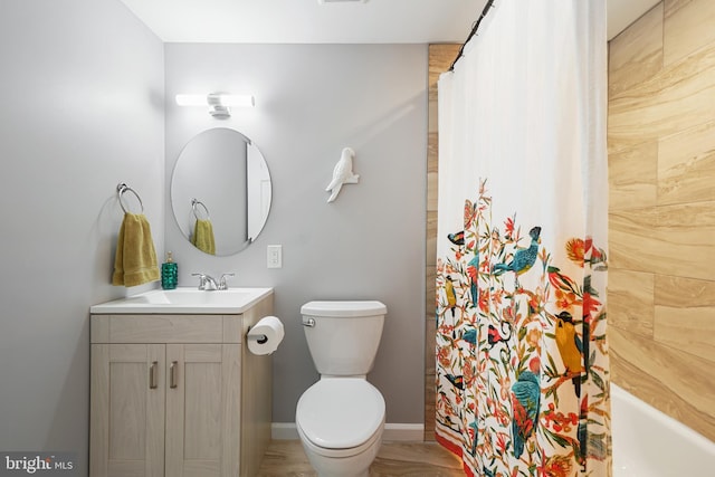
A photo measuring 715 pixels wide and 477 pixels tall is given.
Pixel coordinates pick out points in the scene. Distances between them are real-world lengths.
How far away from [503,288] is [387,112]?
1392mm

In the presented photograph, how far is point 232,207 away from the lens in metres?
2.31

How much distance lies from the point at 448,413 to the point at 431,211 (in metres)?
1.15

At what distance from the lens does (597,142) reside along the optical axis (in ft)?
3.19

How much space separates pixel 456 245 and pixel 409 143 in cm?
72

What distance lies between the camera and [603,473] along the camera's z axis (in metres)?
0.99

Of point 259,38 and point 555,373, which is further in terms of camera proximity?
point 259,38

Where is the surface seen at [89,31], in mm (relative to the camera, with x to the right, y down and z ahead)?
(-1158, -894, 1655)

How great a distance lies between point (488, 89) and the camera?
1.52m

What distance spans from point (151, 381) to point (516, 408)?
1.46 meters

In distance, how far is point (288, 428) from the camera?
7.57 feet

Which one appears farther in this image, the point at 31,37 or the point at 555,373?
the point at 31,37

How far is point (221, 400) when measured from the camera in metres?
1.66

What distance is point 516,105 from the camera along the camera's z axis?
1.27m

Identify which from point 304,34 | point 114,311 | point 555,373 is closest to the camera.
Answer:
point 555,373

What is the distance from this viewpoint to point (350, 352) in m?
2.07

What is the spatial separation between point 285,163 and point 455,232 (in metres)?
1.09

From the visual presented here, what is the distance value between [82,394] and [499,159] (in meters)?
1.94

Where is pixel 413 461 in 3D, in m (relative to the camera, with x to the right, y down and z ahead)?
(0.31, 1.22, 2.09)

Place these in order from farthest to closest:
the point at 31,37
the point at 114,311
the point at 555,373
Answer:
the point at 114,311
the point at 31,37
the point at 555,373

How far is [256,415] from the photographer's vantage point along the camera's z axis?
6.38 feet

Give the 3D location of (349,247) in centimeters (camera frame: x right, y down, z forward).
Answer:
(-5, 5, 233)

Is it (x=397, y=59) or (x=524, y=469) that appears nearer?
(x=524, y=469)
